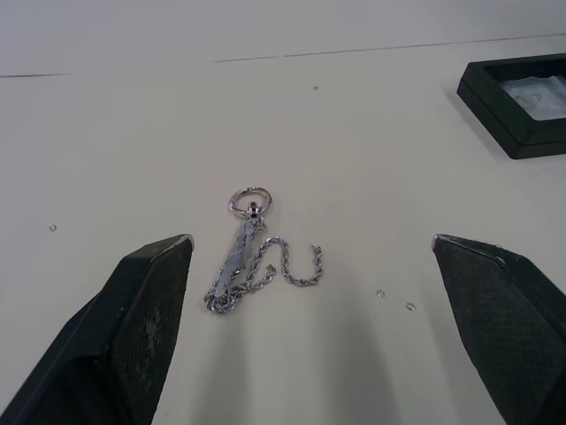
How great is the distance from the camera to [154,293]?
0.241 ft

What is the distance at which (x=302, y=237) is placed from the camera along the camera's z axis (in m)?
0.157

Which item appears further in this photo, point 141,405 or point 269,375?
point 269,375

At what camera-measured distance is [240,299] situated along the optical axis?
13.9 cm

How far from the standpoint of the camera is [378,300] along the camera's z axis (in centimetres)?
13.6

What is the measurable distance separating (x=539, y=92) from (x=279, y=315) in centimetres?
21.3

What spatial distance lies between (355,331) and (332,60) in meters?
0.207

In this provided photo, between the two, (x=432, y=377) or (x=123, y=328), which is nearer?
(x=123, y=328)

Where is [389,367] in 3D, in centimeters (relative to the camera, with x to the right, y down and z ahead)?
(3.7, 5.3, 11.9)

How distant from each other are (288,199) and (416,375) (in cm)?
9.3

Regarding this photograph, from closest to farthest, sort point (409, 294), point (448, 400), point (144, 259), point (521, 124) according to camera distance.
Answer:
point (144, 259)
point (448, 400)
point (409, 294)
point (521, 124)

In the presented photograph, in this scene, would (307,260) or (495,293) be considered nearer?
(495,293)

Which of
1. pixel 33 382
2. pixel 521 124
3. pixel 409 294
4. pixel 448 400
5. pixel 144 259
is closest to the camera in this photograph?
pixel 33 382

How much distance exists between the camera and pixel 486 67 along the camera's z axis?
0.698ft

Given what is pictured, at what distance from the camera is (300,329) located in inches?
5.10

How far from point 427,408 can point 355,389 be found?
2.3 cm

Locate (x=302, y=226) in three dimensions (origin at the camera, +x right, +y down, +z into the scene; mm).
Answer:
(9, 7, 161)

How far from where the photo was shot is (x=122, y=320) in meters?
0.061

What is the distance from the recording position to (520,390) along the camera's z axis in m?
0.066

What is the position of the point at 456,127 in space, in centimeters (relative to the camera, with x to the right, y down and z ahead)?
(10.3, -5.0, 20.5)

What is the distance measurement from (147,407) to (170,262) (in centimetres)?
3.1

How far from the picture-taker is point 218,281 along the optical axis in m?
0.143

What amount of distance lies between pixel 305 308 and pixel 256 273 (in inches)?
1.02
